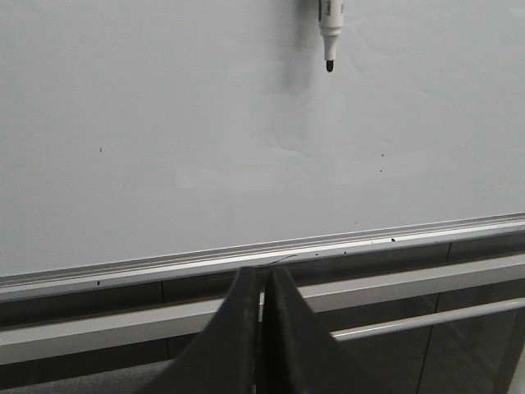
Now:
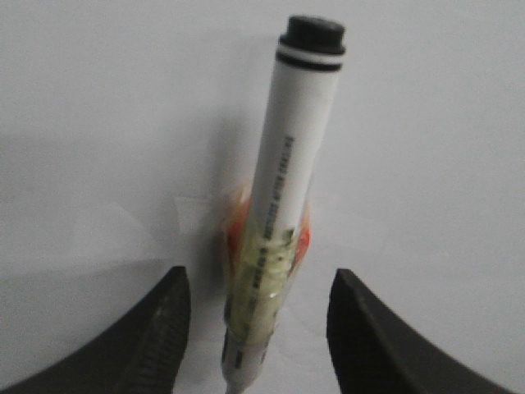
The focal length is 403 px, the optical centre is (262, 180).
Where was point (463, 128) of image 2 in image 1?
out of view
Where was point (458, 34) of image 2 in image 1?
out of view
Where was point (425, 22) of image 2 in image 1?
out of view
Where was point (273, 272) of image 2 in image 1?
out of view
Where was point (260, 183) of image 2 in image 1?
out of view
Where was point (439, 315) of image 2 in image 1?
[463, 37]
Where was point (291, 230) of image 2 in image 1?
out of view
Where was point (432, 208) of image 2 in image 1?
out of view
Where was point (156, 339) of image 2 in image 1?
on the gripper
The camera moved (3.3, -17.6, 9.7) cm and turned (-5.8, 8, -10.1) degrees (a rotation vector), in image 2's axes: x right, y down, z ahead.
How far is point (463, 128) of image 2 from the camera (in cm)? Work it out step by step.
Same point in image 1: out of view, so can't triangulate
Depth ≈ 14.4 cm
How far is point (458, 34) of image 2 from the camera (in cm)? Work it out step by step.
Same point in image 1: out of view, so can't triangulate
Depth ≈ 12.4 cm
